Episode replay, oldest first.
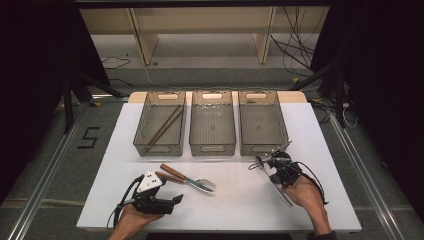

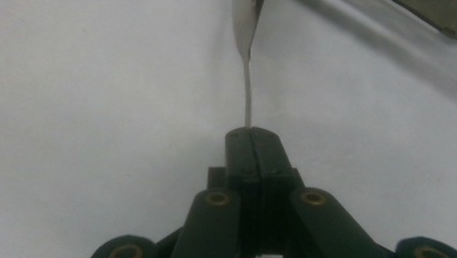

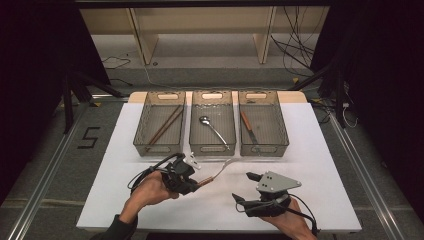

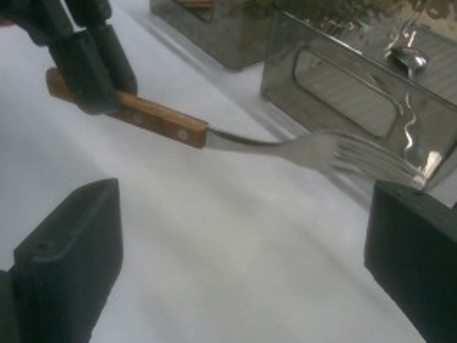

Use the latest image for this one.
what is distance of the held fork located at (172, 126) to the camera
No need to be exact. ~19 cm
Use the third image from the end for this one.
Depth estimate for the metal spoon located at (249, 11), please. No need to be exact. ~13 cm
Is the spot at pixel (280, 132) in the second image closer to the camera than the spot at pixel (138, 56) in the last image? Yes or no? Yes
